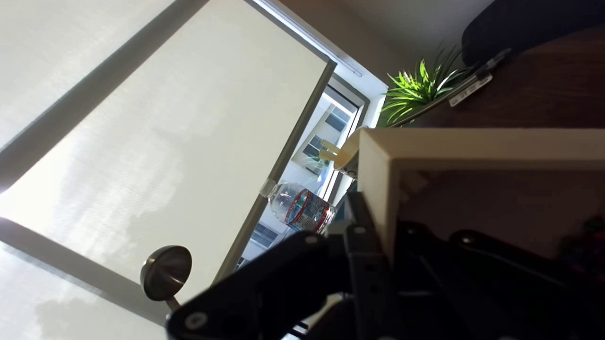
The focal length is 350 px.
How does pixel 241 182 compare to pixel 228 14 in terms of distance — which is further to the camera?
pixel 228 14

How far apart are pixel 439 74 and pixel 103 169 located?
4.609 feet

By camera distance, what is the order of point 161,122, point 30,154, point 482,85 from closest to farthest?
point 482,85
point 30,154
point 161,122

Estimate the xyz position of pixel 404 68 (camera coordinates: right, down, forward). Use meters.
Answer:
(0.598, -0.625, 2.081)

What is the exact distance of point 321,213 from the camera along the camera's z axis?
55.6cm

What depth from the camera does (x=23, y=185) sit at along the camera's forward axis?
94.8 centimetres

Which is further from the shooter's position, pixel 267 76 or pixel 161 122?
pixel 267 76

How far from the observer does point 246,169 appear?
4.321 feet

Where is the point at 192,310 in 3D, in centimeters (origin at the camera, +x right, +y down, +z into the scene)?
(-2.9, 3.5, 8.9)

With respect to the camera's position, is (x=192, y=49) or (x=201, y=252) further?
(x=192, y=49)

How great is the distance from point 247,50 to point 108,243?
37.67 inches

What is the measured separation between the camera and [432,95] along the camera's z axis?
151.5cm

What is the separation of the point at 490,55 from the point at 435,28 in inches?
22.90

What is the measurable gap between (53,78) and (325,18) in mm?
1311

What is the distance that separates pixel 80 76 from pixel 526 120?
4.016 ft

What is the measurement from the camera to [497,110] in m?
0.494

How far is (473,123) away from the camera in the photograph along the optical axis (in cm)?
52.5

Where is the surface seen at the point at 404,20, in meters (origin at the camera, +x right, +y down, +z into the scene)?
(0.567, -0.870, 1.974)

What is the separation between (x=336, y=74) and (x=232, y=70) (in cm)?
79.3

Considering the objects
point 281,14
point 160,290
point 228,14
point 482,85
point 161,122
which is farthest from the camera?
point 281,14

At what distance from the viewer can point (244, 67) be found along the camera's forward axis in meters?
1.478

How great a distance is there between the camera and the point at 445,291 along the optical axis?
0.089 metres

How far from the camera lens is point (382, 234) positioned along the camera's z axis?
127 millimetres
